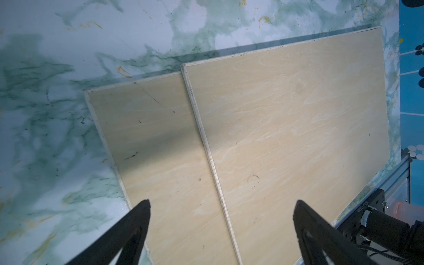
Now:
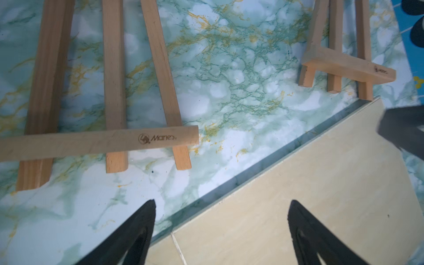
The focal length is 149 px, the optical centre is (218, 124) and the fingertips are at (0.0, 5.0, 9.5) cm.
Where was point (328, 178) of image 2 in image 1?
[336, 81]
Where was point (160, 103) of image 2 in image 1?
out of view
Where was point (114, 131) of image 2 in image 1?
out of view
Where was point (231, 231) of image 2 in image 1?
[249, 91]
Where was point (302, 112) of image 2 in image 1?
[322, 10]
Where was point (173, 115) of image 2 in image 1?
out of view
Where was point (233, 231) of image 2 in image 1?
[252, 92]
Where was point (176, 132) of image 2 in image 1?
out of view
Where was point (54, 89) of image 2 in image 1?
out of view
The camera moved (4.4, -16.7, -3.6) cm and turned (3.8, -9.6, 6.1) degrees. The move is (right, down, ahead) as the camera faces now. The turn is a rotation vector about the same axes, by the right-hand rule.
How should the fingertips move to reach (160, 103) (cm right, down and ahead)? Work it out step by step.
Match in image 1: out of view, so can't triangulate
Estimated depth ≈ 20.4 cm
Right of the camera ≈ -8.0 cm
Down from the camera ≈ -2.7 cm
From the fingertips = (right, down, depth) - fingertips = (-8.0, -2.7, 20.4) - (0.0, 5.0, 9.5) = (-8.0, -7.7, 10.9) cm
Is that point where the fingertips would close? no
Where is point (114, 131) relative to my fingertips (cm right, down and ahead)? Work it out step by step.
Match in image 1: out of view, so can't triangulate
Estimated depth ≈ 14.8 cm
Right of the camera ≈ -10.5 cm
Down from the camera ≈ 0.6 cm
From the fingertips = (right, down, depth) - fingertips = (-10.5, 0.6, 14.8) - (0.0, 5.0, 9.5) = (-10.5, -4.4, 5.3) cm
Is that point where the fingertips would close? no
